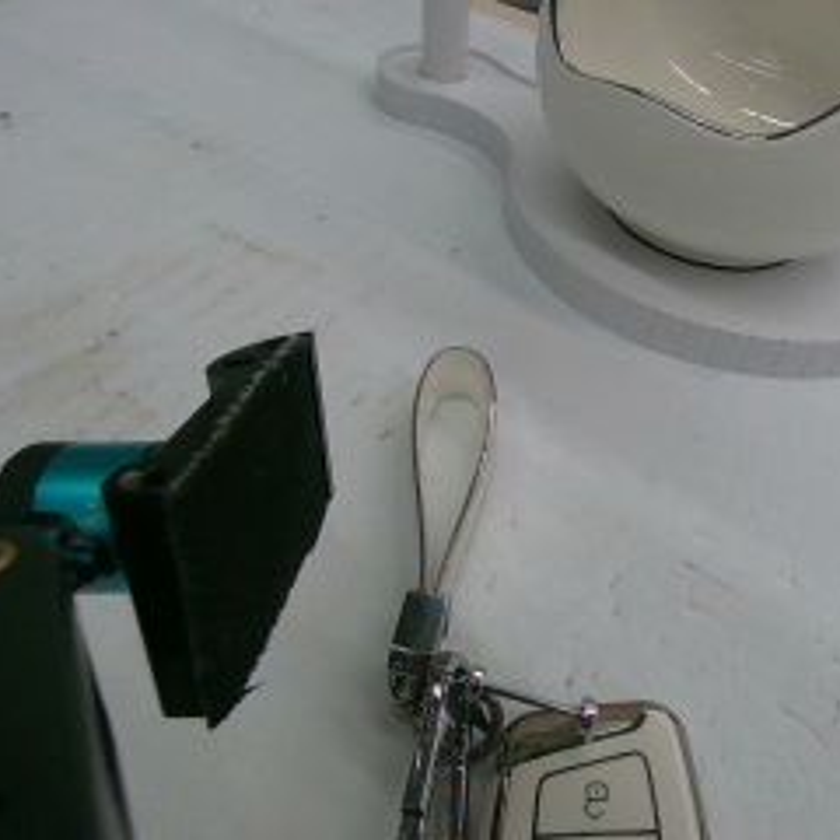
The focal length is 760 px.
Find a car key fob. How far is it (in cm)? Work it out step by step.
Position in the image: (596, 782)
Edges: (498, 771), (691, 771)
Size in the image = 691 − 498 = 193 px
Actual size ≈ 3.3 cm
Distance from the camera = focal length × actual size ÷ size in the image = 760 × 3.3 ÷ 193 = 13.0 cm
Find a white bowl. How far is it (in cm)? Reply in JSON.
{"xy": [820, 131], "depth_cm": 18.6}
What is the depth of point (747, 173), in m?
0.198
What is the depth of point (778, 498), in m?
0.197
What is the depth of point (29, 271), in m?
0.226
